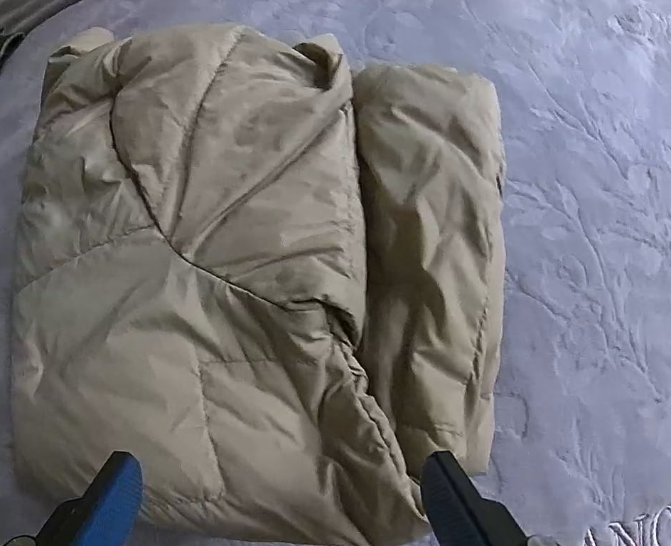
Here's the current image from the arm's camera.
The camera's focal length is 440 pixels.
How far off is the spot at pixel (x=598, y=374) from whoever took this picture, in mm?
Roughly 215 mm.
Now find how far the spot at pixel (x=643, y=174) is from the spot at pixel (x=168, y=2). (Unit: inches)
Roughly 19.9 in.
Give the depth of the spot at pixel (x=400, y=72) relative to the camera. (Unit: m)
Roughly 0.219 m.
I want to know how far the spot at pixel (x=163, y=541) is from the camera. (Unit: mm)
Roughly 215 mm.
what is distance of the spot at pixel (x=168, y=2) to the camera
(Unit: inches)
Roughly 16.7 in.
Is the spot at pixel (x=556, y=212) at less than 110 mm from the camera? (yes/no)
No.
